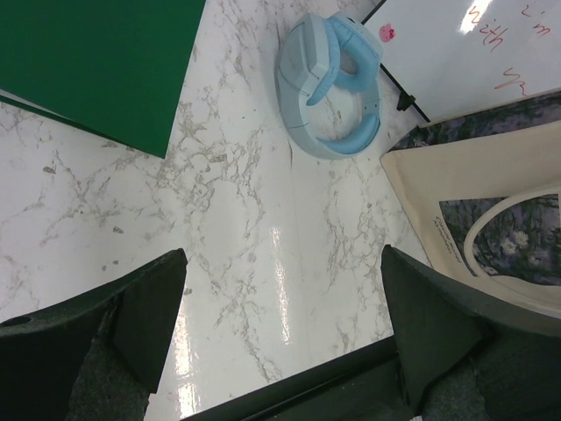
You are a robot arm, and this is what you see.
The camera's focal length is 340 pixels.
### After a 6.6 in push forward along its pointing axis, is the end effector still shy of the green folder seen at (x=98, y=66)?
yep

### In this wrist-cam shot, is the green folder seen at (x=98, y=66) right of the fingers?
nope

